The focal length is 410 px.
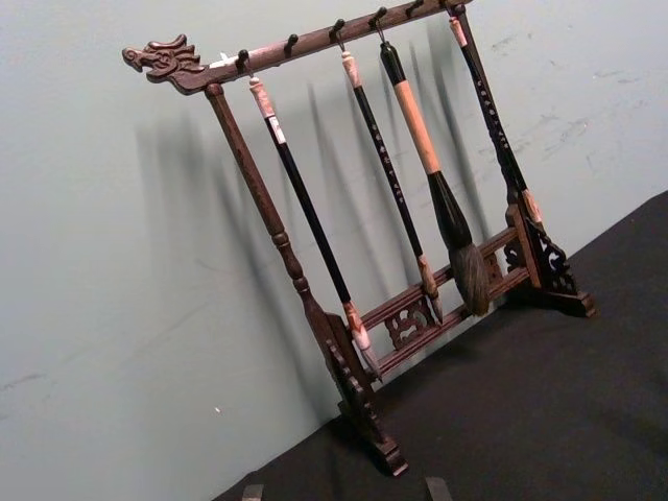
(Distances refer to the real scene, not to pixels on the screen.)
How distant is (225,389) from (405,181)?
0.27 meters

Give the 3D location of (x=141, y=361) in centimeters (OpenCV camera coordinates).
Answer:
(-17.3, 10.5, 36.4)

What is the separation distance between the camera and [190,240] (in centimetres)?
35.9

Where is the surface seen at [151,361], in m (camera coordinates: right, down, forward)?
(-0.165, 0.105, 0.367)

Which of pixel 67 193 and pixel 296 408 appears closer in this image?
pixel 67 193

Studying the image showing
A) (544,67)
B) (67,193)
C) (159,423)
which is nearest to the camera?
(67,193)

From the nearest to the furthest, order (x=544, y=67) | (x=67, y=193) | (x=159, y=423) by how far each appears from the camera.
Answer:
(x=67, y=193) → (x=159, y=423) → (x=544, y=67)

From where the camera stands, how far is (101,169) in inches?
12.87

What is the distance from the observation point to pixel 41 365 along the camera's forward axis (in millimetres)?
339

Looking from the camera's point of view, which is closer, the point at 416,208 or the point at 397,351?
the point at 397,351

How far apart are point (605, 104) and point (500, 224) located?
19.5 centimetres

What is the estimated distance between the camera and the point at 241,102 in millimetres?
348

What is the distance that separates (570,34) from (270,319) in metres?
0.44

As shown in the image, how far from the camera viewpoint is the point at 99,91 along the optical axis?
0.32 meters

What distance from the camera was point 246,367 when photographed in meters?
0.40

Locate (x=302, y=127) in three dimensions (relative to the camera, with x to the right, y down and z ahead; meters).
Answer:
(-0.030, -0.105, 0.370)

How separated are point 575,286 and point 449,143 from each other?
0.604 ft

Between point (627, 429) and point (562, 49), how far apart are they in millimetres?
378

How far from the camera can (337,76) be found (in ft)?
1.22

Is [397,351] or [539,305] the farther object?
[539,305]

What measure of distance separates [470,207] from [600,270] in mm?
154

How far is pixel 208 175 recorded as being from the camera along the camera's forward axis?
0.35m

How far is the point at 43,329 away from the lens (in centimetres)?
33.4
